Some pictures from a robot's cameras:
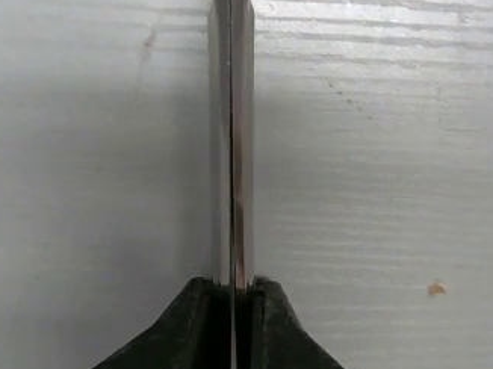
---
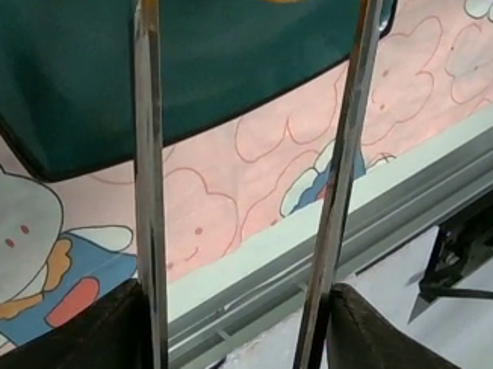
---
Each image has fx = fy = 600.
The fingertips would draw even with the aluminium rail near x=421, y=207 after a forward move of 8.3 in.
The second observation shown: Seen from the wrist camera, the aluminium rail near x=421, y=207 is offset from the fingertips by 4.9 in right.
